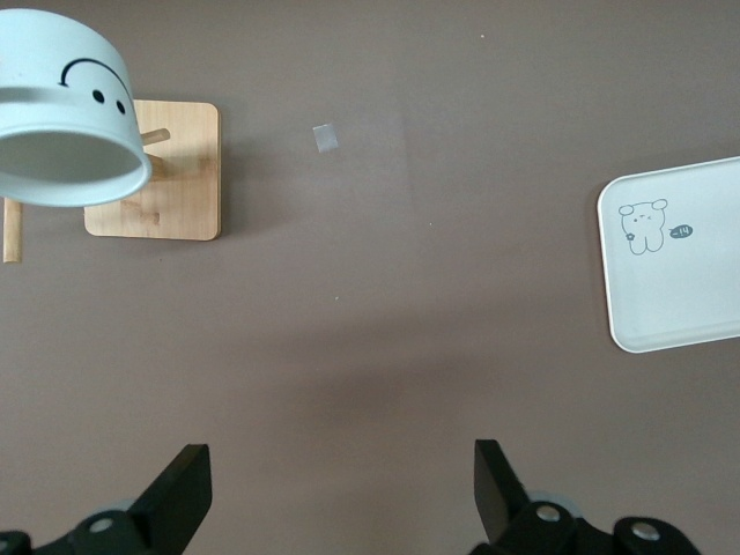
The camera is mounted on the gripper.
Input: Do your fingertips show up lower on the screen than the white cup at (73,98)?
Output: yes
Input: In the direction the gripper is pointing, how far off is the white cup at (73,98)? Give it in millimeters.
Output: 104 millimeters
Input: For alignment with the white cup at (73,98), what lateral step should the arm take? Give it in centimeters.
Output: left by 16.2 centimeters
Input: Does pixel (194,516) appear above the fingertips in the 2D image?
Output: no
